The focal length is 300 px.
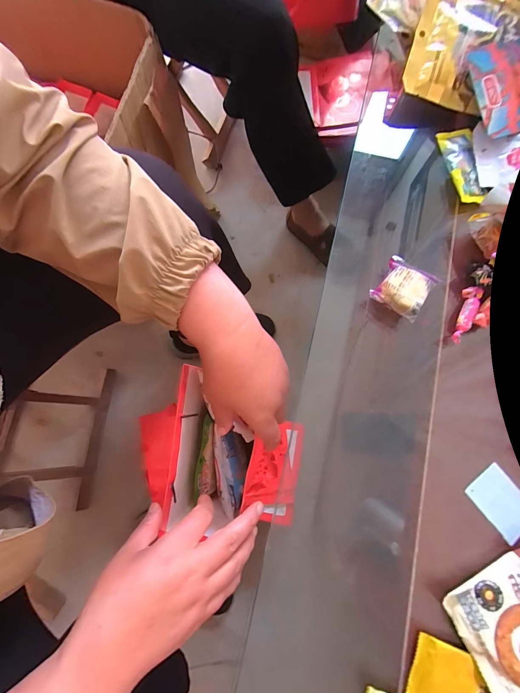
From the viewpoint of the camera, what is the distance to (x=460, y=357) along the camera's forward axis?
1278 millimetres

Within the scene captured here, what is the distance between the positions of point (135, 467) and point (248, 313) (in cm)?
63.2

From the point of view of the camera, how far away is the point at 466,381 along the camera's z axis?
1241 mm

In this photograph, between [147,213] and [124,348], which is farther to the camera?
[124,348]

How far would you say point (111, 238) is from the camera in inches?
8.90

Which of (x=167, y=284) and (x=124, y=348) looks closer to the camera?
(x=167, y=284)

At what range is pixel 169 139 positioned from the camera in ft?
1.844

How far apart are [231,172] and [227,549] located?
37.17 inches

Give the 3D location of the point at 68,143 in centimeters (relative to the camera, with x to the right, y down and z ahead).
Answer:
(-14.0, -14.8, 21.7)

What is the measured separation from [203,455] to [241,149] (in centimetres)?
85.8

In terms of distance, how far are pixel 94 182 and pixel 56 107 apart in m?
0.057

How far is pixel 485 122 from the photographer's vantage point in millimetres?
331

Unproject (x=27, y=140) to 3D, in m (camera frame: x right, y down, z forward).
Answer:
(-0.160, -0.142, 0.204)

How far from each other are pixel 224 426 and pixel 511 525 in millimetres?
286

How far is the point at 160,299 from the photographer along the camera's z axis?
23.4cm

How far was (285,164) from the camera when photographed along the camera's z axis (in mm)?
655

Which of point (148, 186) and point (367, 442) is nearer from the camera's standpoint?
point (148, 186)

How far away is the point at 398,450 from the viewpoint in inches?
22.61

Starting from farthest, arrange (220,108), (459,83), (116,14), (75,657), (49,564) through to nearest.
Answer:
(220,108) → (49,564) → (116,14) → (459,83) → (75,657)

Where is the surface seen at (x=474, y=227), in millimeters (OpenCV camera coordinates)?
(236, -131, 327)

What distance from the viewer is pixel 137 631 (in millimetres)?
227

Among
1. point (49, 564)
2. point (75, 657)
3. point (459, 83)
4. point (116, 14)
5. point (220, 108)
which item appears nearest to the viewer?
point (75, 657)

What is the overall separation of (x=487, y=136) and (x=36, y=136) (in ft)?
1.452
